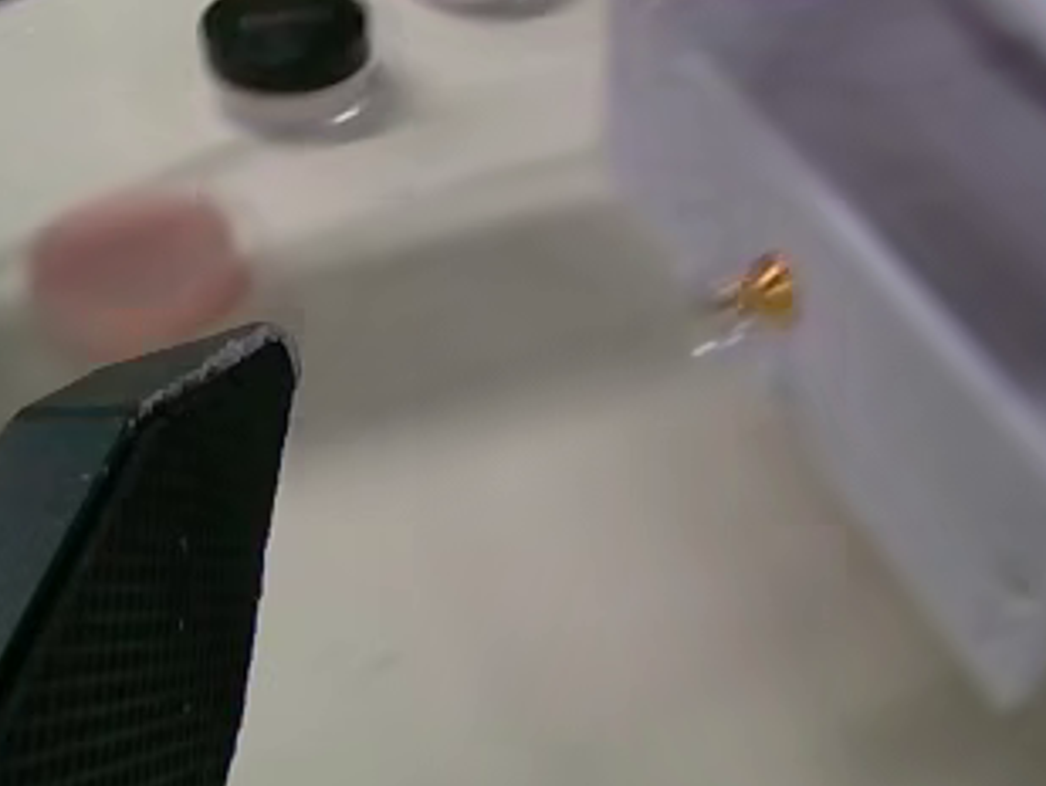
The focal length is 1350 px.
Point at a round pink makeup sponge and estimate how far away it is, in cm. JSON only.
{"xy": [137, 272], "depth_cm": 35.1}
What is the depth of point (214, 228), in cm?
36.5
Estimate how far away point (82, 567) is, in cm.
6.5
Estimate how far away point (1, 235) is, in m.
0.368
